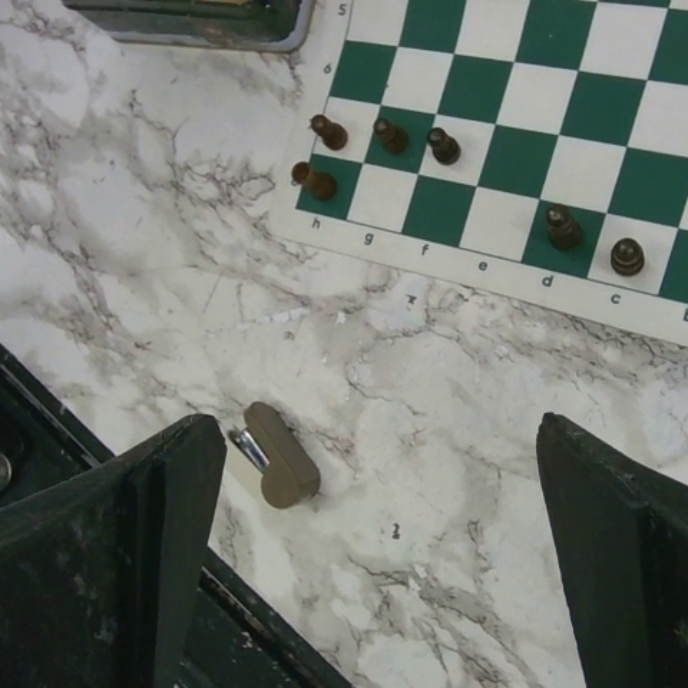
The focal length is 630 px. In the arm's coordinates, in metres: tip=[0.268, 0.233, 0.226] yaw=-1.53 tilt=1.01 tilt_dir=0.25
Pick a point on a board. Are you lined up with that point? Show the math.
Board: pixel (680, 115)
Where the gripper would land, going straight down: (515, 418)
Error right in the picture ≈ 0.093 m
Error up in the picture ≈ 0.156 m
Picture right, in the arm's axes = (cos(yaw), sin(yaw)) = (cos(-1.53), sin(-1.53)) = (0.041, -0.999)
Picture up, in the arm's axes = (-sin(yaw), cos(yaw)) = (0.999, 0.041)
Move = error right × picture right + error up × picture up = 0.093 × (0.041, -0.999) + 0.156 × (0.999, 0.041) = (0.160, -0.087) m
Goal = tip + move = (0.268, 0.233) + (0.160, -0.087) = (0.428, 0.146) m
Length of the move = √(0.160² + (-0.087)²) = 0.182 m
Lined up (within 0.02 m)? 0.182 ≥ 0.02, so no
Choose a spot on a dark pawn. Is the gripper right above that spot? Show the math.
Dark pawn: pixel (443, 146)
Where the gripper would land, going straight down: (515, 418)
Error right in the picture ≈ -0.031 m
Error up in the picture ≈ 0.152 m
Picture right, in the arm's axes = (cos(yaw), sin(yaw)) = (cos(-1.53), sin(-1.53)) = (0.041, -0.999)
Picture up, in the arm's axes = (-sin(yaw), cos(yaw)) = (0.999, 0.041)
Move = error right × picture right + error up × picture up = -0.031 × (0.041, -0.999) + 0.152 × (0.999, 0.041) = (0.151, 0.037) m
Goal = tip + move = (0.268, 0.233) + (0.151, 0.037) = (0.419, 0.270) m
Length of the move = √(0.151² + 0.037²) = 0.155 m
Lined up (within 0.02 m)? 0.155 ≥ 0.02, so no
